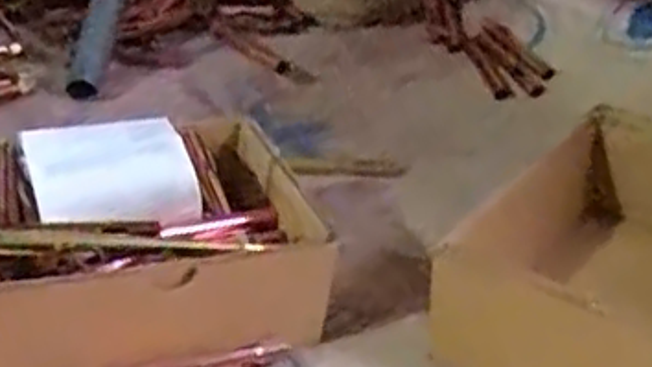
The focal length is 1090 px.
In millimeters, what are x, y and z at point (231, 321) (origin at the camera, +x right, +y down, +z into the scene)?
(-48, 70, 549)

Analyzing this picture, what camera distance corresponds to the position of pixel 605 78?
0.86 metres

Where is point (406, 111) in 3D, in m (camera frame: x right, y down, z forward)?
(0.060, -0.054, 0.837)

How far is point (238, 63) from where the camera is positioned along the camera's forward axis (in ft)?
2.71

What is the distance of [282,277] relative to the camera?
54.6 cm

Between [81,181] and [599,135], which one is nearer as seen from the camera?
[81,181]

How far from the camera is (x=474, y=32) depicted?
3.120 feet

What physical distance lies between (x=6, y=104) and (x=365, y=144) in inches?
9.99

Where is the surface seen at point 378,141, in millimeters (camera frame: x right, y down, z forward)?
(37, -30, 801)

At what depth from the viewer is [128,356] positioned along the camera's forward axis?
536mm

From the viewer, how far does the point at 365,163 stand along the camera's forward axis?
76.6 centimetres

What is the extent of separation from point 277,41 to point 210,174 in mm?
259

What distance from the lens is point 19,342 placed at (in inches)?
19.95

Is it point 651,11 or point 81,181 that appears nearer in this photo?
point 81,181

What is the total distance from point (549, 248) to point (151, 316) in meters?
0.27

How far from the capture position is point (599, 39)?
2.841 ft

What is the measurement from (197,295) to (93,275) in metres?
0.06

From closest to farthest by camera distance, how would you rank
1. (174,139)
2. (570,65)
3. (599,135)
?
(174,139) < (599,135) < (570,65)

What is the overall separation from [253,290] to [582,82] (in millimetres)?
425

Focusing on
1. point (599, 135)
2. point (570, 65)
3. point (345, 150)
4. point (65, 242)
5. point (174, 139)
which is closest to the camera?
point (65, 242)

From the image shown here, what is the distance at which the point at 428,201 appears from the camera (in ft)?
2.40

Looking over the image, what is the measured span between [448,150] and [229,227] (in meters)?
0.25

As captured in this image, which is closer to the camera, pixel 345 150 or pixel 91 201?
pixel 91 201
